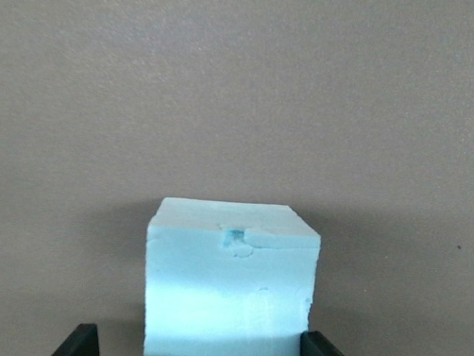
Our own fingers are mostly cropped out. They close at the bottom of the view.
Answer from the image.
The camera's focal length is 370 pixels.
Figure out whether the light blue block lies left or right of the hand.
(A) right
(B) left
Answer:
(A) right
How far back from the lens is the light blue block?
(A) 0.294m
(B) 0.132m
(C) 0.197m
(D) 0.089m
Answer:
(B) 0.132m
